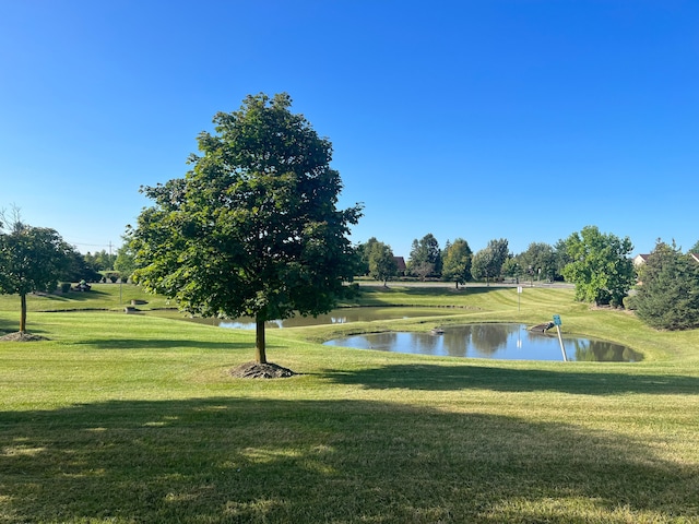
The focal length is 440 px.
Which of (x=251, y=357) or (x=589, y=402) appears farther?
(x=251, y=357)

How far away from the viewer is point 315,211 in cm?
1173

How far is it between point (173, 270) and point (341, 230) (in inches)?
174

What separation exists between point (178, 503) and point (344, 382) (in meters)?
7.49

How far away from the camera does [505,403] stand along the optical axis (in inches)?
344

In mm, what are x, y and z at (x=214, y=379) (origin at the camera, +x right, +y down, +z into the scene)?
(-3458, 3010, 11344)

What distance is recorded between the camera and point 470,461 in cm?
518

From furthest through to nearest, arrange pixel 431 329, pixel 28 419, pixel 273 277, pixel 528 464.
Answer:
1. pixel 431 329
2. pixel 273 277
3. pixel 28 419
4. pixel 528 464

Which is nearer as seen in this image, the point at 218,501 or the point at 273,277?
the point at 218,501

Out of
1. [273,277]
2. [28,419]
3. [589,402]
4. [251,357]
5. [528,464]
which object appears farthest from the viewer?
[251,357]

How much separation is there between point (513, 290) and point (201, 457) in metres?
72.5

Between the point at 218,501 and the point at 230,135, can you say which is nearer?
the point at 218,501

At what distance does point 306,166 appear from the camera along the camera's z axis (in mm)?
12008

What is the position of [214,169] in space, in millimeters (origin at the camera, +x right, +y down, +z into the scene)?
(-3522, -2410, 11555)

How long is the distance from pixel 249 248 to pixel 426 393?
560 cm

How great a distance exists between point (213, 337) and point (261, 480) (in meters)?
18.3

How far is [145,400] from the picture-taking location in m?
8.65

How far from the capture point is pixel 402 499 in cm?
420

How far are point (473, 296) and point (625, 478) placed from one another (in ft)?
227

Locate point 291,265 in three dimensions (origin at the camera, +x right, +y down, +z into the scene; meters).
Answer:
(-1.39, 0.09, 10.56)

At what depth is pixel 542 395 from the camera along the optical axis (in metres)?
9.77

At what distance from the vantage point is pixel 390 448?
562 centimetres

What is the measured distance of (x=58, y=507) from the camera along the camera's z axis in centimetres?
400
